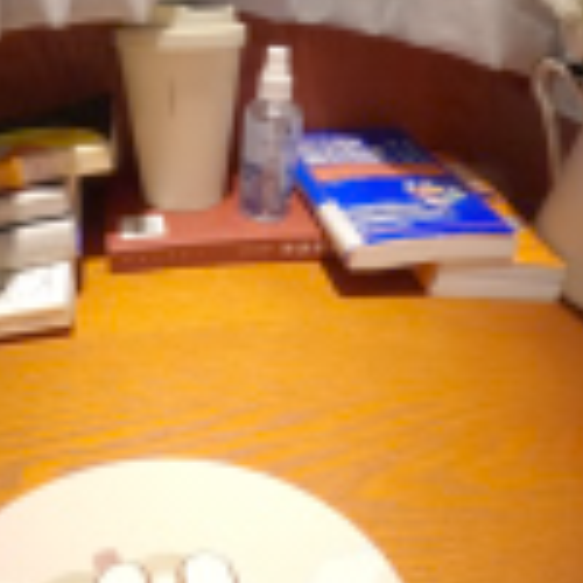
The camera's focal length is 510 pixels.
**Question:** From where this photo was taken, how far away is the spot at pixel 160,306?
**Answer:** 33.4 centimeters

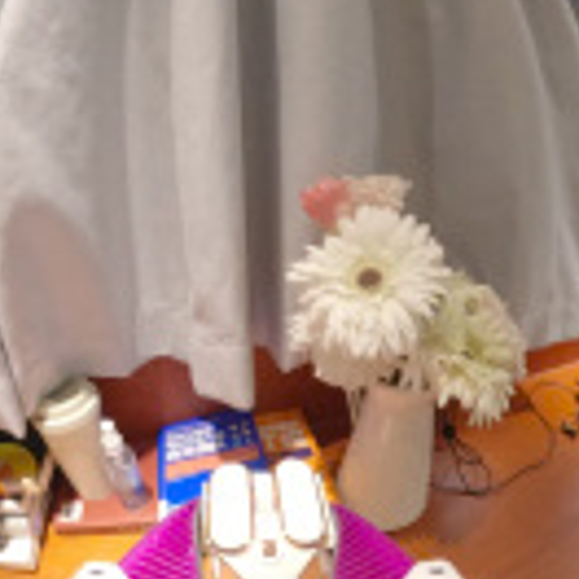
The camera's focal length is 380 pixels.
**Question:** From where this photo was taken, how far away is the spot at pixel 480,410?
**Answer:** 26.9 centimeters

